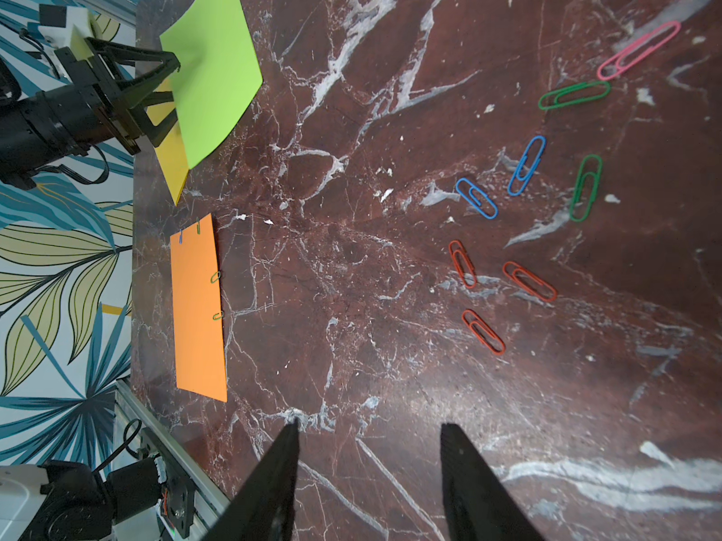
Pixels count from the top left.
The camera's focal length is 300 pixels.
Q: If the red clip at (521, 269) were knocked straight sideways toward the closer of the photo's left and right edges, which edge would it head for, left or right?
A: Right.
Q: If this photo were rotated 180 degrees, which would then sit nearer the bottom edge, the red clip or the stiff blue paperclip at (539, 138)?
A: The stiff blue paperclip.
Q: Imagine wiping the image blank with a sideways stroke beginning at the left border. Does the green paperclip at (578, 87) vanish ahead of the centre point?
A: No.
